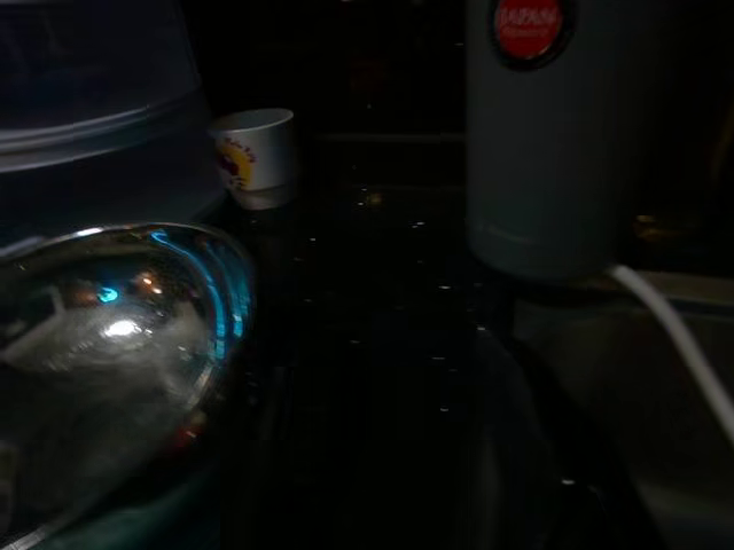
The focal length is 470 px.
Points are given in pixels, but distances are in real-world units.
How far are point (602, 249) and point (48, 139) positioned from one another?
41.7 cm

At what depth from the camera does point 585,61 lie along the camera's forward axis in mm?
243

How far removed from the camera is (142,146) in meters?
0.41

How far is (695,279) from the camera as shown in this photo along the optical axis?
309mm

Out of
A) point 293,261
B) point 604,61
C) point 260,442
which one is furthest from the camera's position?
point 293,261

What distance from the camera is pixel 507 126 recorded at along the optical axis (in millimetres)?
282

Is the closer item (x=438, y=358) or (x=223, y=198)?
(x=438, y=358)

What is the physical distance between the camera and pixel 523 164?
0.948 ft

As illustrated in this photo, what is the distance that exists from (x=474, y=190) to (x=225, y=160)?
0.812 ft

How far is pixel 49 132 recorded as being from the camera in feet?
1.15

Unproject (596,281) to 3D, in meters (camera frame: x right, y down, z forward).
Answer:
(0.164, 0.016, 0.324)

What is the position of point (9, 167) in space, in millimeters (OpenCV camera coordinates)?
(-273, -69, 348)

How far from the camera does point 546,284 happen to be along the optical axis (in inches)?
12.94

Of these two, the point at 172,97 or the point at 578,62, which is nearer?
the point at 578,62

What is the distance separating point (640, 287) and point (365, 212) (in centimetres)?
23.8

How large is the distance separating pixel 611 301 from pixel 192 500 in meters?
0.30

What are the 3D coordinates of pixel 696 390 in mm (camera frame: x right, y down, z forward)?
(203, 81, 277)

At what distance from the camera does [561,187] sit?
0.29 meters

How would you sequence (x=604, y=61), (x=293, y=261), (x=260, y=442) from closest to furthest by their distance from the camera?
(x=260, y=442), (x=604, y=61), (x=293, y=261)

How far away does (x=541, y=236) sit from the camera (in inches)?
12.15

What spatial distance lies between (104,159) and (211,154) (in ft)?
0.33

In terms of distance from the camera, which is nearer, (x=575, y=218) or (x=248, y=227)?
(x=575, y=218)

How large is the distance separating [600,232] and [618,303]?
0.173ft
